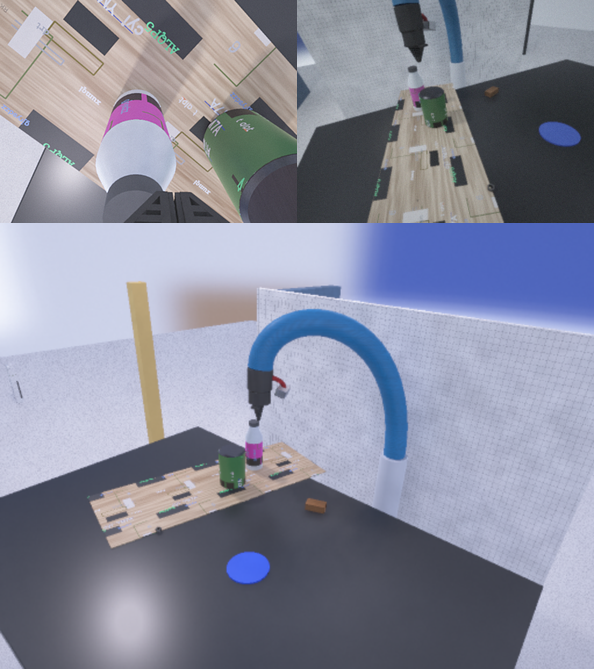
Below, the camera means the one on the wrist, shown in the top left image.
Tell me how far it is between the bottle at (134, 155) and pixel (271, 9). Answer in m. 0.204
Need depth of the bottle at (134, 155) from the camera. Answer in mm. 132
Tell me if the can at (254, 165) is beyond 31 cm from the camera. no
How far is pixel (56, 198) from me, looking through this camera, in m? 0.290
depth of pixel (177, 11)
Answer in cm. 22.9
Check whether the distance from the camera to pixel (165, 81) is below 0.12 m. no
